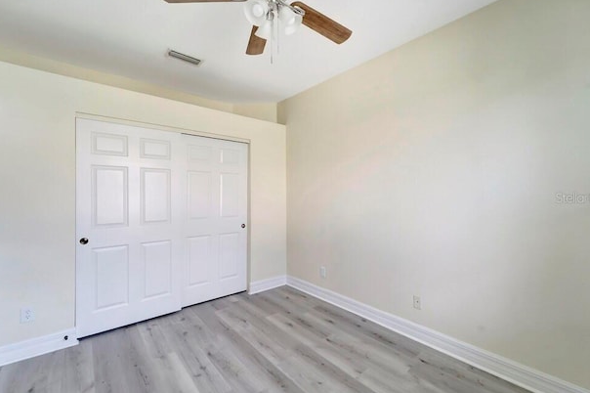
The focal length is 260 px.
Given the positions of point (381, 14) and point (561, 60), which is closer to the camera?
point (561, 60)

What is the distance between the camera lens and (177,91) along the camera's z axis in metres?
3.61

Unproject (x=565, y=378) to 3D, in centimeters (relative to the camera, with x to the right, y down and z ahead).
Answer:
(178, 120, 163)

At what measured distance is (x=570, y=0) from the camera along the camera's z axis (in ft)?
5.31

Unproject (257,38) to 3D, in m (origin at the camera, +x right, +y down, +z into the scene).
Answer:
(-0.26, -1.10, 1.79)

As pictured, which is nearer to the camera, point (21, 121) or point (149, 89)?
point (21, 121)

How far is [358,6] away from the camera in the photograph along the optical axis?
6.40 ft

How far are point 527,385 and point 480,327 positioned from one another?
1.36 feet

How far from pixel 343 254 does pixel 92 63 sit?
3.53 metres

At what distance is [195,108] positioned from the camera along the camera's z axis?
121 inches

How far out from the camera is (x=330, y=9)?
199 centimetres

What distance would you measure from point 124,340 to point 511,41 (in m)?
4.07

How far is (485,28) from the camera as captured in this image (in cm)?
196

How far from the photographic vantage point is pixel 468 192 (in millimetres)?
2076

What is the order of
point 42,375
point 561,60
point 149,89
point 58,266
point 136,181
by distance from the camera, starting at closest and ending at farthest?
point 561,60
point 42,375
point 58,266
point 136,181
point 149,89

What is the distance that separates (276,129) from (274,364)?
294 centimetres

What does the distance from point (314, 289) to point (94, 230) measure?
2555 millimetres

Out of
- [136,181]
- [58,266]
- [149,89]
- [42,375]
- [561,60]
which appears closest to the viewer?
[561,60]

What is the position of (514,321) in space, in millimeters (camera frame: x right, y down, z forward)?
(1611, 914, 1836)

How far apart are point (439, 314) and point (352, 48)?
262cm

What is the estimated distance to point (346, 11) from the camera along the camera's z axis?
79.0 inches

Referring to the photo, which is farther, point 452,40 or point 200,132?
point 200,132

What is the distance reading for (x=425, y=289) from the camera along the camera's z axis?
91.9 inches
